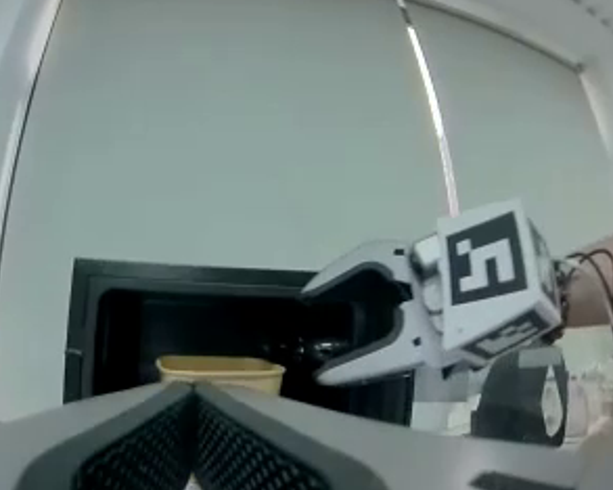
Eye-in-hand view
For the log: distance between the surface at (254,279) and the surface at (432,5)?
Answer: around 213.7 centimetres
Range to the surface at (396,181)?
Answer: around 129.9 centimetres
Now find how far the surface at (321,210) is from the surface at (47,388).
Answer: around 111.5 centimetres
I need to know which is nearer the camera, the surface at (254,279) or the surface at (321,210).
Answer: the surface at (254,279)
